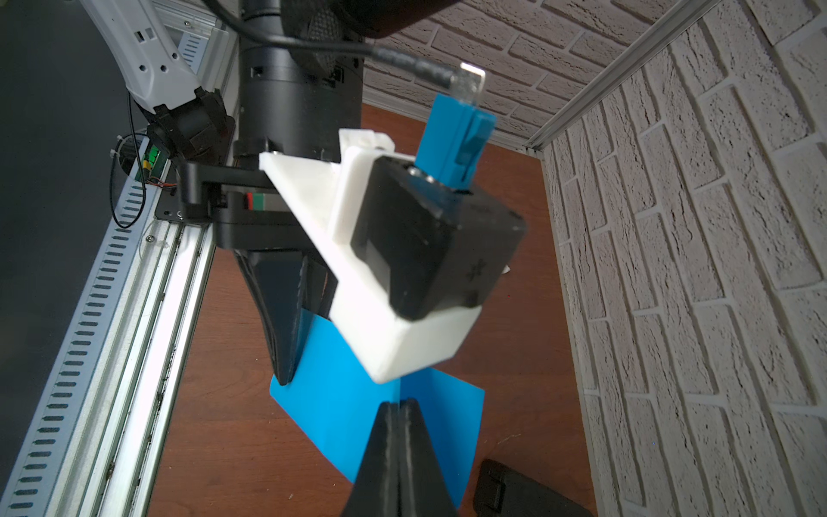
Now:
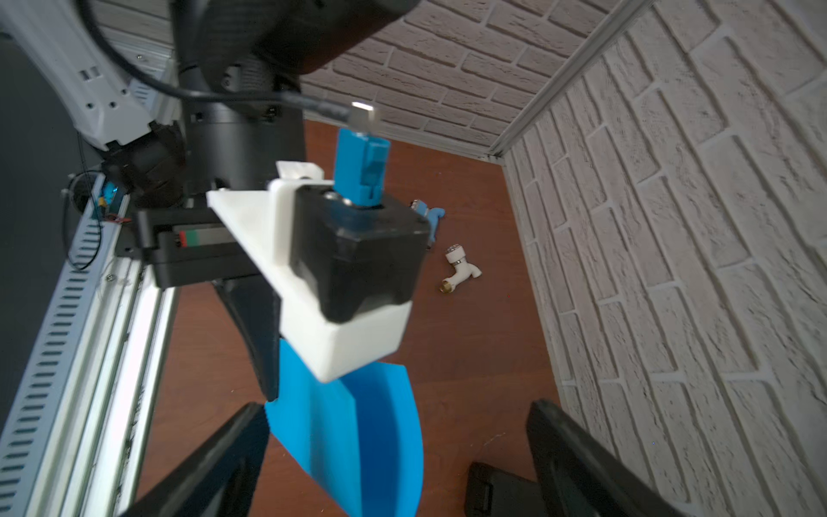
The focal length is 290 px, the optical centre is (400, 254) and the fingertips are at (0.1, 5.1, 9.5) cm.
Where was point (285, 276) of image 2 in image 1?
[346, 257]
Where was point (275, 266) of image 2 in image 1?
[336, 244]
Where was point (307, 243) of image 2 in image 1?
[383, 223]
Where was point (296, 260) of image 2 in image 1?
[362, 240]
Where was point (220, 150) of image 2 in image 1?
[276, 110]
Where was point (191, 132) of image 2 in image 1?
[247, 88]
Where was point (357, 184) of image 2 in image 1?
[450, 161]
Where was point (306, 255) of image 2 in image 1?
[378, 237]
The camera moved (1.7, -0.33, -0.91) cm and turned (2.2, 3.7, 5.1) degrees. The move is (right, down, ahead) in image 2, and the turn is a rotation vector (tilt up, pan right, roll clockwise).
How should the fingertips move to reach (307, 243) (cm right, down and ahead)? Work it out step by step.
Match in image 1: (383, 223)
Lens distortion: small
With the camera's turn undone = (383, 223) rotated by (-2.2, -3.7, -5.1) degrees = (362, 237)
Shift in x = 362 − 307 = 55 px
Pixels from centre = 362 − 400 = -38 px
Depth = (focal length × move right − pixels from centre × move ahead) ÷ shift = (290 × 1.7 − (-38) × (-0.91)) ÷ 55 = (493 − 34.58) ÷ 55 = 458.42 ÷ 55 = 8.3 cm
Right of the camera = (x − centre x) × depth ÷ focal length = (307 − 400) × 8.3 ÷ 290 = -2.7 cm
Down from the camera = (y − centre y) × depth ÷ focal length = (243 − 254) × 8.3 ÷ 290 = -0.3 cm
From the fingertips = (right, down, depth) − fingertips = (-2.7, -0.3, 8.3) − (0.1, 5.1, 9.5) = (-2.8, -5.4, -1.2) cm
Would the fingertips close on that exact spot? no
